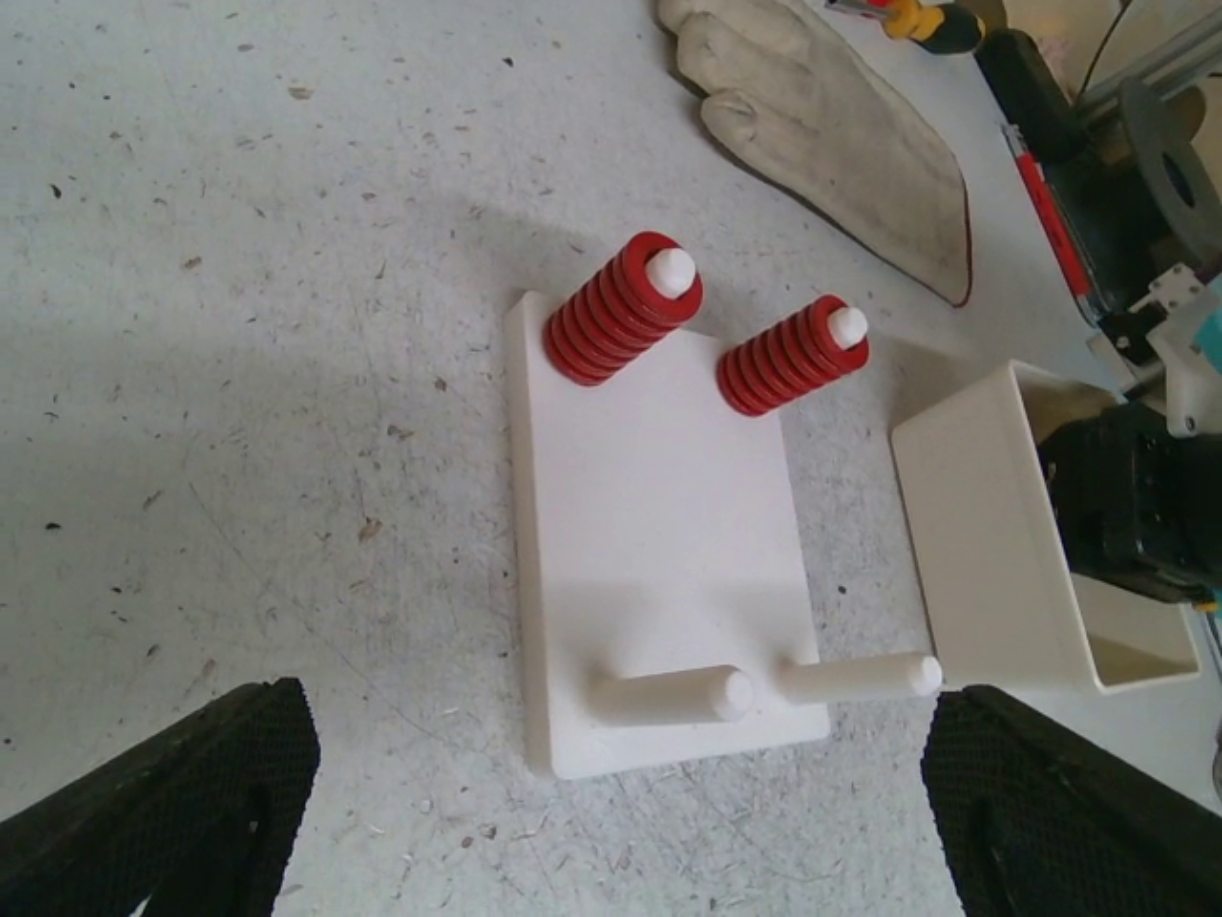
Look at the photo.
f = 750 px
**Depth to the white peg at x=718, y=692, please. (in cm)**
17.8 cm

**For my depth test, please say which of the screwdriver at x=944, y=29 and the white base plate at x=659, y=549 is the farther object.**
the screwdriver

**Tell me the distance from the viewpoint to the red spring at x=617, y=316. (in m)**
0.225 m

